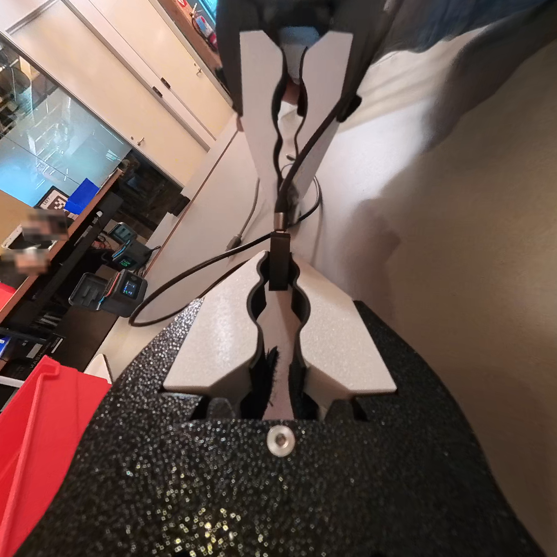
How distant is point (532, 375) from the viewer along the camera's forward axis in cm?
9.4

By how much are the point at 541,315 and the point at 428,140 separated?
16.1 centimetres

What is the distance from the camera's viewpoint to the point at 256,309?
103mm

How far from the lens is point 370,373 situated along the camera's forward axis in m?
0.068

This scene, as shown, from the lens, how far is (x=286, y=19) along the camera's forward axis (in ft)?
0.435

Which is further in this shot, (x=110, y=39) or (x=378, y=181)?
(x=110, y=39)

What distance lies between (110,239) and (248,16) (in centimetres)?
399.6

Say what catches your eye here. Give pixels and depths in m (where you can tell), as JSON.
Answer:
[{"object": "grey cable", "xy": [247, 223]}, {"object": "small black USB hub", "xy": [278, 268], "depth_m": 0.123}, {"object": "black USB cable", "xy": [304, 150]}]

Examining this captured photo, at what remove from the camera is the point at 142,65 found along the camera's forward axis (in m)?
3.534

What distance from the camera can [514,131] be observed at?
15.1 centimetres

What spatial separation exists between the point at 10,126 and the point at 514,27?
4393mm

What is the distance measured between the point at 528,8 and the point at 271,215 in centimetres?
28.1

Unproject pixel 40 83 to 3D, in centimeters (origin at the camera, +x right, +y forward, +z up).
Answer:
(-290.6, 284.9, 237.2)

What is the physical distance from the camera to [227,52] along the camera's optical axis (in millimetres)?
136

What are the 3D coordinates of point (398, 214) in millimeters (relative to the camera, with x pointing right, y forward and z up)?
(90, 175, 48)

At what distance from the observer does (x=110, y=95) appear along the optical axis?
130.59 inches

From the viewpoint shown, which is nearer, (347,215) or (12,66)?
(347,215)

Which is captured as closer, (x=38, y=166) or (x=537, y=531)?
(x=537, y=531)
